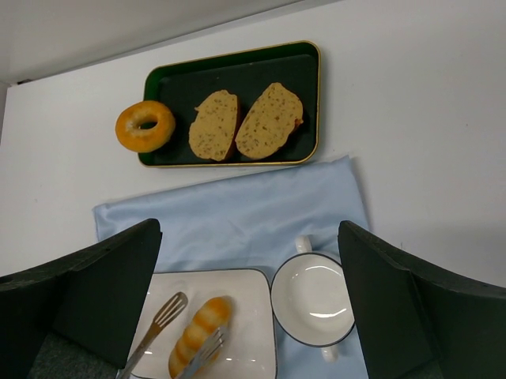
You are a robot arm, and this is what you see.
1. If you read the photo like a line of English text, does the orange doughnut come before or after the middle?
before
2. Which way should the orange doughnut be pushed to move it toward the nearest side edge of the photo, right or left?
left
